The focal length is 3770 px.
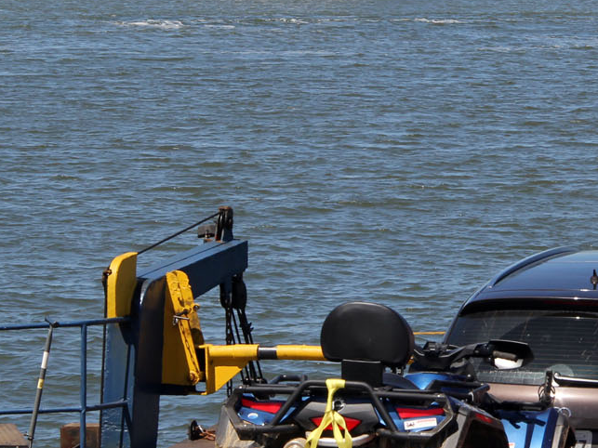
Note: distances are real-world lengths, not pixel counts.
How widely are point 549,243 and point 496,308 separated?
30678mm

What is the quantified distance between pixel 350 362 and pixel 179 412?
16418mm

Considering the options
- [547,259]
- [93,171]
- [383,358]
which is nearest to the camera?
[383,358]

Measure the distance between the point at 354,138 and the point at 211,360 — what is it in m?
51.9

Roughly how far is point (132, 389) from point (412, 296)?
18.6m

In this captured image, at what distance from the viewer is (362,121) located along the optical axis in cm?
7967

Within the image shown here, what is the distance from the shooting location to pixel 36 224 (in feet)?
166

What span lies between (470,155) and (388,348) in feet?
170

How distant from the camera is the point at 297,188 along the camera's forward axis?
5890 cm

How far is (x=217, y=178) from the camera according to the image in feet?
202

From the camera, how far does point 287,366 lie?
1257 inches

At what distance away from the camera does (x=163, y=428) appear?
30627 millimetres

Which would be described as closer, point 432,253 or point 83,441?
point 83,441

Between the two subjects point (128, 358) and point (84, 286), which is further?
point (84, 286)

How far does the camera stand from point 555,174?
62.9 m

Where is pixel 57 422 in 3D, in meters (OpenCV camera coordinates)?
(-2.02, 1.66, 31.70)

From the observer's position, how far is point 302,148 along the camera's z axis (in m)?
69.9

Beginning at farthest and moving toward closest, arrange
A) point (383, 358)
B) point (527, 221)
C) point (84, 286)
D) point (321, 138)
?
point (321, 138) → point (527, 221) → point (84, 286) → point (383, 358)

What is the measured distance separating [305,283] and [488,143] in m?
29.0

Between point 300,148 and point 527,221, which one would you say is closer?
point 527,221

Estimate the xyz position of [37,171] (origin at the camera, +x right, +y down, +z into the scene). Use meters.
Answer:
(-4.26, -0.86, 61.80)

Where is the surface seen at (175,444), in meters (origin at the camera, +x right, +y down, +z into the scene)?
(-0.87, 1.55, 26.53)

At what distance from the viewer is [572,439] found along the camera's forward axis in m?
16.7
